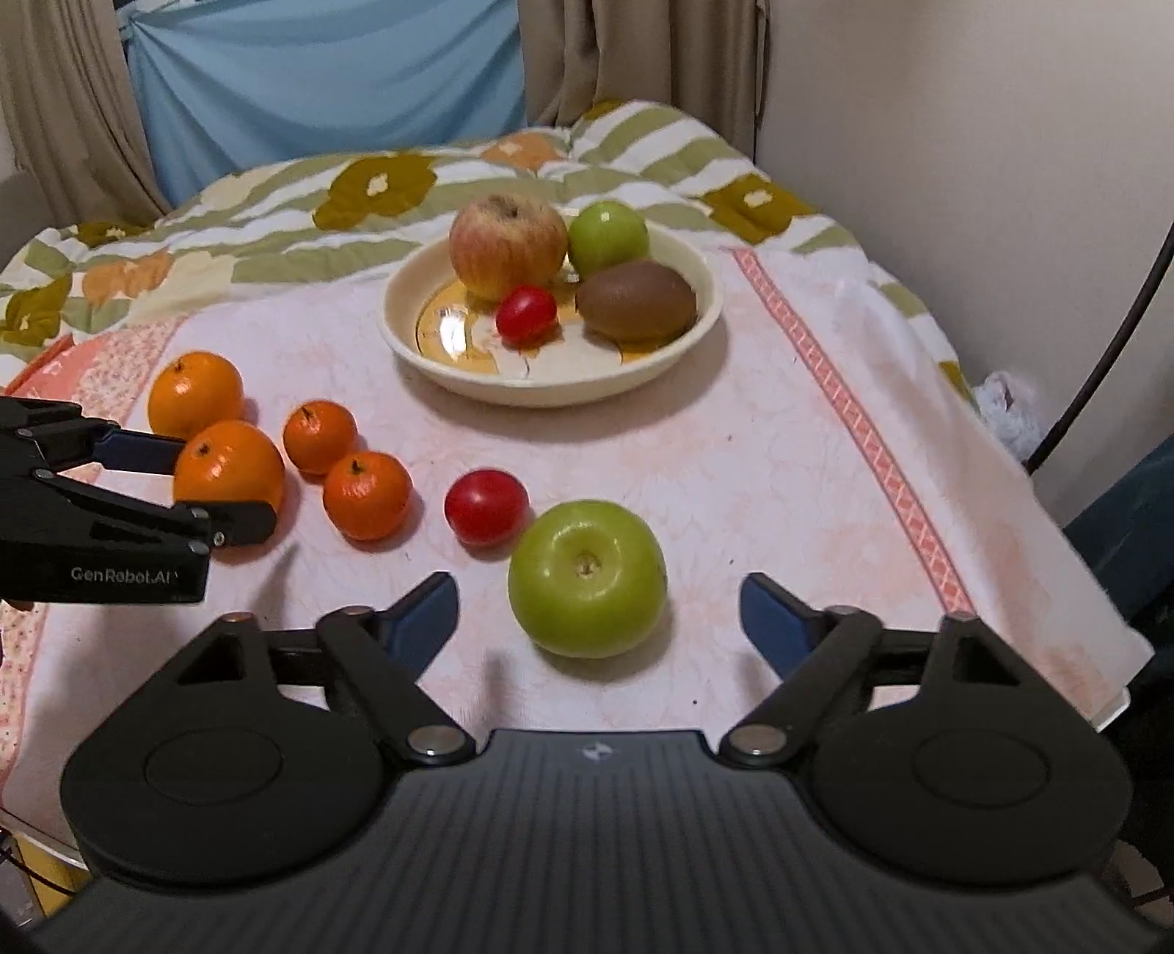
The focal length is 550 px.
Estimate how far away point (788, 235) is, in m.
0.749
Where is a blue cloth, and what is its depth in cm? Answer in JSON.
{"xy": [238, 84], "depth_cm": 102.0}
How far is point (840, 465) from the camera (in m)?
0.249
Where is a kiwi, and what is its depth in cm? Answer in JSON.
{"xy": [642, 299], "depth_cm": 28.1}
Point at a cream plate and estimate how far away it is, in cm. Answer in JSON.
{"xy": [430, 323], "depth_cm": 31.8}
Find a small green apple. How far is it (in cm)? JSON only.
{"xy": [588, 581], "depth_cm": 16.1}
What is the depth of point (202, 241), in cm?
83.6
